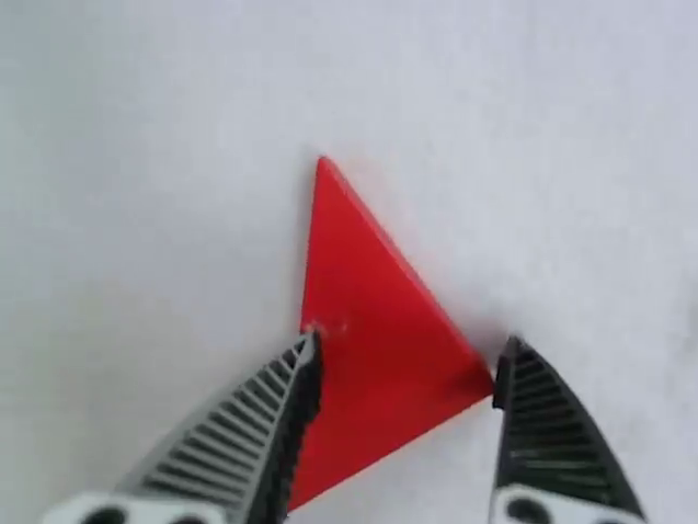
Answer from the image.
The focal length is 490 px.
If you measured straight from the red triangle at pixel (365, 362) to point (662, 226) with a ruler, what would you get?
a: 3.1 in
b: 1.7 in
a
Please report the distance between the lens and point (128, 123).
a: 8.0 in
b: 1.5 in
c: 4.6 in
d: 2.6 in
c
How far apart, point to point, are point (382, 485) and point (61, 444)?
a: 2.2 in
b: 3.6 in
b
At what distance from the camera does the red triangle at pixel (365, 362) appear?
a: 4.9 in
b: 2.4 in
a
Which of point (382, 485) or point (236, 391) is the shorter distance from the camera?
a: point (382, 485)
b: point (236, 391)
b
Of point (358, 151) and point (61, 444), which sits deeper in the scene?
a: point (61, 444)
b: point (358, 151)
a
